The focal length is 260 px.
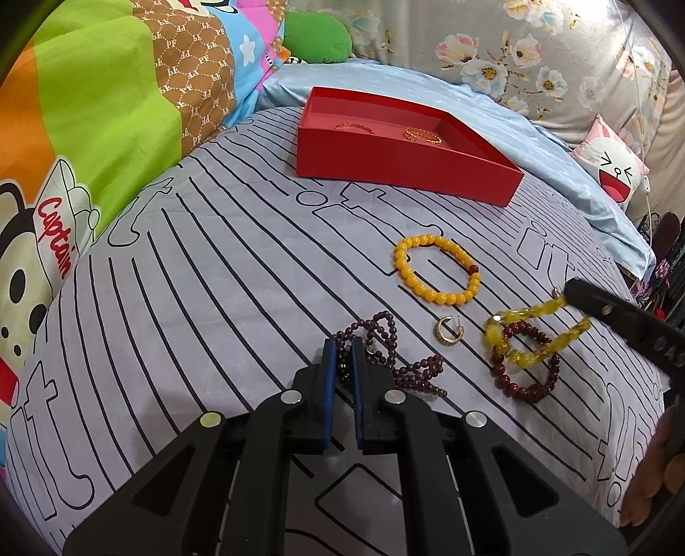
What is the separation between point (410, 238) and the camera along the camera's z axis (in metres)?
0.185

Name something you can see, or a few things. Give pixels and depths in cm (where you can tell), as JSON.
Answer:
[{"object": "bed", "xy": [206, 274], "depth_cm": 14.5}, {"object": "dark purple bead strand", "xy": [385, 347]}, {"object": "dark red bracelet", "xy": [537, 392]}, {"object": "translucent yellow bracelet", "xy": [535, 338]}]

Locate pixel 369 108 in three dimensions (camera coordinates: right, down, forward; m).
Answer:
(0.045, -0.283, 0.373)

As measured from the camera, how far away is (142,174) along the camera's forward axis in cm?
19.0

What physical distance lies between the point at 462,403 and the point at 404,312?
63 mm

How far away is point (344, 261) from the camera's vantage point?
168 millimetres

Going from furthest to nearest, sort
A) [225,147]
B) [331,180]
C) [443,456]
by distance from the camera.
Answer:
1. [225,147]
2. [331,180]
3. [443,456]

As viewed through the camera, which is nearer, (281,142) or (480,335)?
(480,335)

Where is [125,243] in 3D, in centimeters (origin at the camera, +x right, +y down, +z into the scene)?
(-16.3, -2.5, 14.7)

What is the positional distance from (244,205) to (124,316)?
12.2cm

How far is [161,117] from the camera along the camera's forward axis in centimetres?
19.3

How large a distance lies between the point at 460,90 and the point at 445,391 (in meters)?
1.165

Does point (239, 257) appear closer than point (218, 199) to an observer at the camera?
Yes

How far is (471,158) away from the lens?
212 millimetres

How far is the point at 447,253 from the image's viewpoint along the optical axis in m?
0.190

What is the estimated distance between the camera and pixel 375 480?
0.294ft

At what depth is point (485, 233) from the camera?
21.7cm

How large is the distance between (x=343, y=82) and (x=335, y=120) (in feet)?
0.605
